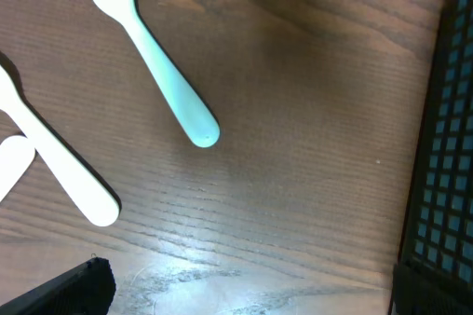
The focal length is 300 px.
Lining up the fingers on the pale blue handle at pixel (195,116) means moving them 3.8 centimetres left and 1.0 centimetres up.
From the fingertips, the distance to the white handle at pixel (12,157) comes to 20.2 centimetres.
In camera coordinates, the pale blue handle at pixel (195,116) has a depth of 21.4 centimetres.
